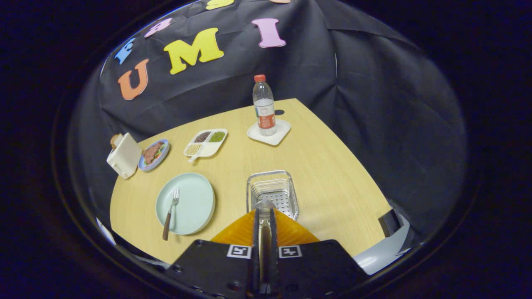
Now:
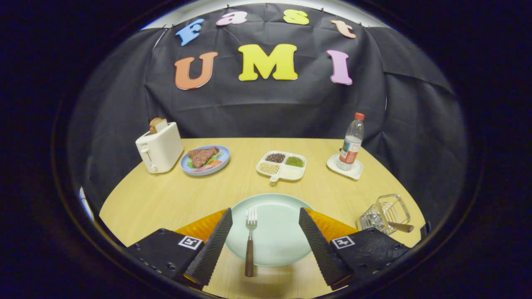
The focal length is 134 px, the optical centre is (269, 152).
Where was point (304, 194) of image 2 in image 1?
[216, 169]
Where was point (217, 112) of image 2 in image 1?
[163, 107]
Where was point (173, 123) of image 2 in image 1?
[127, 134]
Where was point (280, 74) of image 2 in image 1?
[206, 57]
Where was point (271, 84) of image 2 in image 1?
[200, 68]
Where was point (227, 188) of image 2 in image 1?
[165, 174]
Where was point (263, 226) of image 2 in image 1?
[181, 201]
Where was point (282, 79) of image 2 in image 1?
[209, 60]
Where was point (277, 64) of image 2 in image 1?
[201, 49]
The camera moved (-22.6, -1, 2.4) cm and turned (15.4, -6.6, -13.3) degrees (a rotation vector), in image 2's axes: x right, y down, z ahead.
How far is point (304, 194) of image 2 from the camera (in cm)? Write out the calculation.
Same point in image 1: (216, 169)
Lens distortion: too large to triangulate
Depth by eye: about 33.3 cm
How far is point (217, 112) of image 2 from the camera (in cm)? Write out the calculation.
Same point in image 1: (163, 107)
Lens distortion: too large to triangulate
Depth by eye: about 74.9 cm
